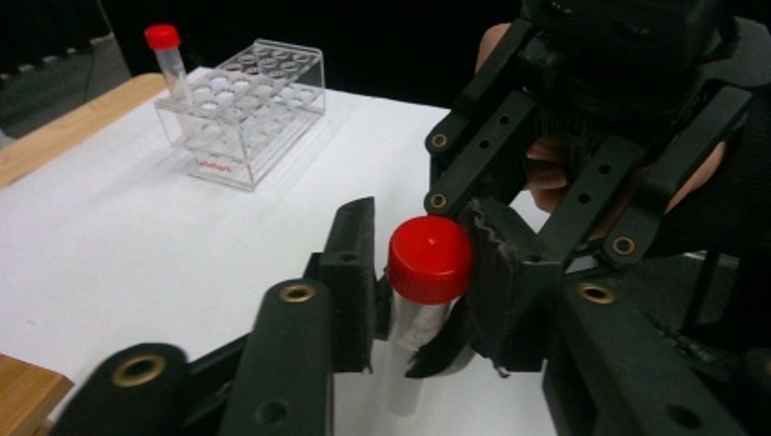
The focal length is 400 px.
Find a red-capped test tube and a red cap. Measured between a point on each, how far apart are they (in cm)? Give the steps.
Red-capped test tube: at (162, 35), depth ≈ 28.7 cm
Red cap: at (430, 249), depth ≈ 9.0 cm
Offset in the image plane ≈ 22.3 cm
Depth offset = 28.7 - 9.0 = 19.7 cm
Distance = √(offset in the image plane² + depth offset²) = √(22.3² + 19.7²) = 29.8 cm
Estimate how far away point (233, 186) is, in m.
0.359
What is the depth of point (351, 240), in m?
0.081
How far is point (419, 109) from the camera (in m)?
0.471
